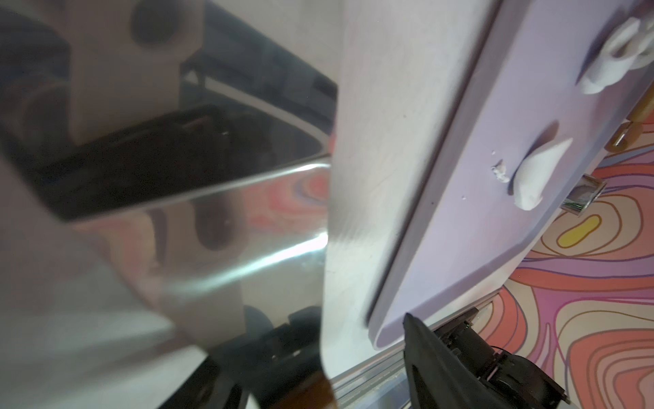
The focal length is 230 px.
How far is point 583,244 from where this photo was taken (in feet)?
1.741

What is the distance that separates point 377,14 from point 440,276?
0.683 ft

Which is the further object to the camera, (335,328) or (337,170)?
(335,328)

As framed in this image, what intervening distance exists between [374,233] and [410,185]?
2.9 centimetres

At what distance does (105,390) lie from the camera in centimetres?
8.0

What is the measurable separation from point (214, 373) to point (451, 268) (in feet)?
0.689

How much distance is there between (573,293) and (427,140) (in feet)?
2.359

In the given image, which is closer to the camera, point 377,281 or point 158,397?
point 158,397

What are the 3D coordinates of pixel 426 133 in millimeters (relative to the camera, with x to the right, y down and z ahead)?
(43, -27, 99)

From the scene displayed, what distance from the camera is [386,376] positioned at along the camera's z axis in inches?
11.44

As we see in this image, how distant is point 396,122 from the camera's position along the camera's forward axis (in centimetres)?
8.6

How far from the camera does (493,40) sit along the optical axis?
8.8 cm

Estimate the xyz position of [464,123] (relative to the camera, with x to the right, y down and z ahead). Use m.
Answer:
(0.061, -0.032, 0.102)

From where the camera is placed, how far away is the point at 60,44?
3.9 cm

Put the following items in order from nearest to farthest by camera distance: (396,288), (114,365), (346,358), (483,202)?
(114,365)
(396,288)
(483,202)
(346,358)

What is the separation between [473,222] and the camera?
18.4 centimetres

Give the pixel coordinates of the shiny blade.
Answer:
[248,231]

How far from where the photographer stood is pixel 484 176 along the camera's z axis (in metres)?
0.147
